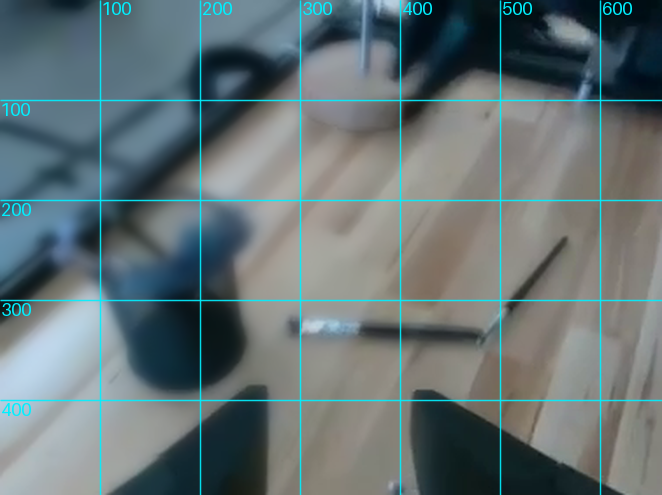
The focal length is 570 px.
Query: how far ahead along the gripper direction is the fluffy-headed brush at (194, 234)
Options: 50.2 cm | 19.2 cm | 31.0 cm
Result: 19.2 cm
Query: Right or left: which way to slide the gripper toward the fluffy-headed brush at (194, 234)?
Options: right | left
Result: left
